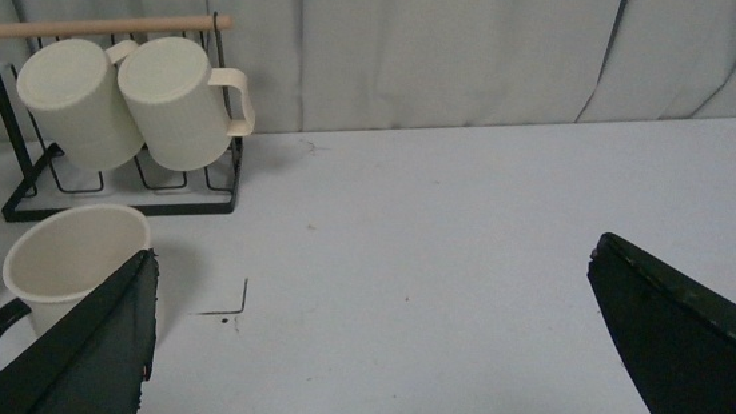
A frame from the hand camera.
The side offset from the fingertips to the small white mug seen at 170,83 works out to 120mm left.
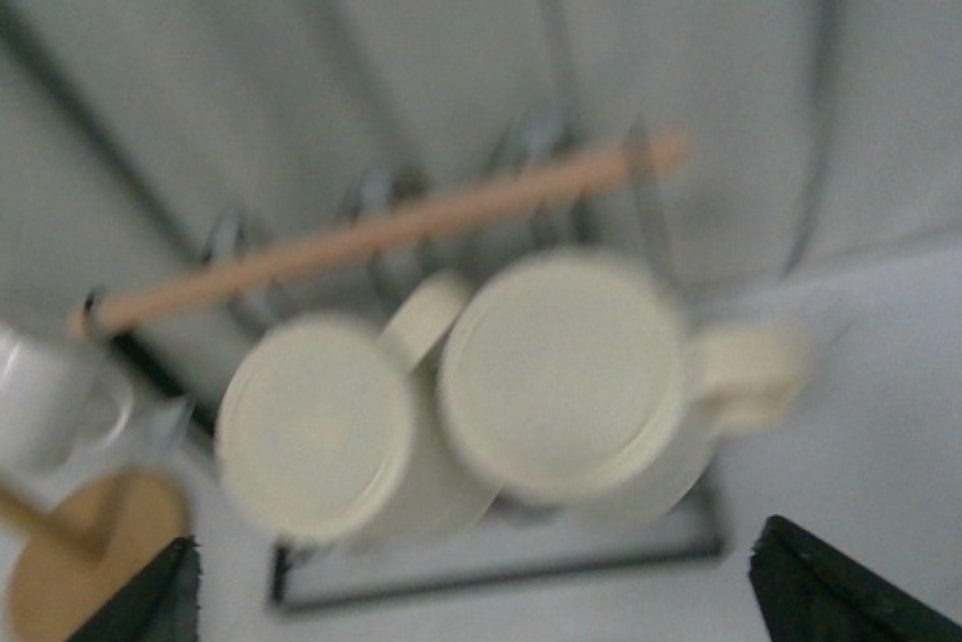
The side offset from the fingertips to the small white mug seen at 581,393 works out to 46mm right.
